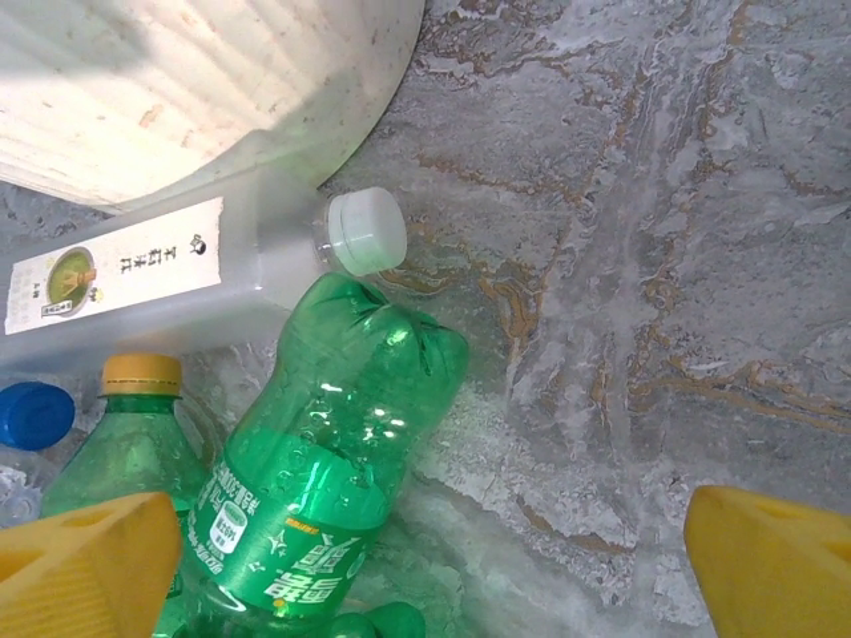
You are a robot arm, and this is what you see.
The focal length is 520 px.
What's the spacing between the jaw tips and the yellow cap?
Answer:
roughly 16.7 centimeters
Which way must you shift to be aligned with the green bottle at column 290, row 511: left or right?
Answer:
Going by the photo, left.
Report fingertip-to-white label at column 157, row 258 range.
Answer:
Looks like 15.5 centimeters.
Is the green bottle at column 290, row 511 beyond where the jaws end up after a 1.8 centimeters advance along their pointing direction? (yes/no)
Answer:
Yes.
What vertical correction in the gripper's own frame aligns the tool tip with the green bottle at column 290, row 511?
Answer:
It's 4.3 centimeters down in the gripper's frame.
